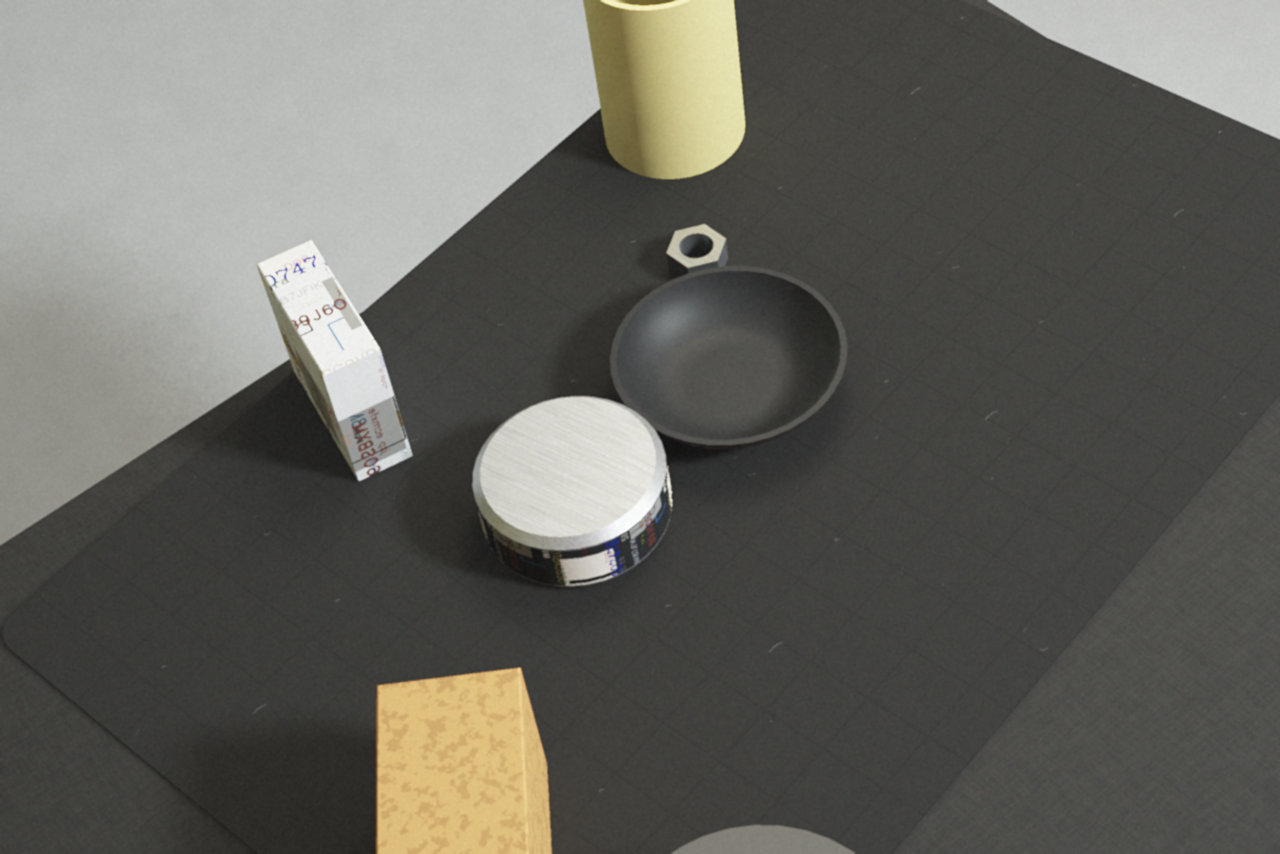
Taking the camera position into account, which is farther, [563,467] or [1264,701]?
[563,467]

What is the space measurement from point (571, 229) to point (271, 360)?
999mm

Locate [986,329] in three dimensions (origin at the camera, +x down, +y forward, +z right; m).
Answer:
(-0.045, 1.000, 0.162)

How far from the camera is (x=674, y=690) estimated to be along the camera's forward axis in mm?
893

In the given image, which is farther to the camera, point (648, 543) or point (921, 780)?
point (648, 543)

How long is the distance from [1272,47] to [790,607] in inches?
56.26

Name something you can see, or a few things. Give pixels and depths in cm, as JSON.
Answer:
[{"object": "can", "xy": [573, 491], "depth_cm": 92.1}, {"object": "bowl", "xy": [729, 356], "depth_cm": 100.1}]

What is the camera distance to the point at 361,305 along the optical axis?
205.2 centimetres

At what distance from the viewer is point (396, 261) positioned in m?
2.084

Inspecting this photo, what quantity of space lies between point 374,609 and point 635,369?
16.5 centimetres

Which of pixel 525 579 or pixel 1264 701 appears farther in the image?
pixel 525 579

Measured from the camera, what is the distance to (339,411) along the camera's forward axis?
94.5 cm

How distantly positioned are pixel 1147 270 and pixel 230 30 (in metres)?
1.534

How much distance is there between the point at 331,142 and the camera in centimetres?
220.4

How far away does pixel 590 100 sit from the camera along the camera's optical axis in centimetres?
220.2

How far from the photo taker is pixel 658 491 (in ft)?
3.019

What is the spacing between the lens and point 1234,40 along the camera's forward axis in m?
2.155

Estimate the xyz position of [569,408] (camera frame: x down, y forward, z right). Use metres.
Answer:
(-0.008, 0.951, -0.031)
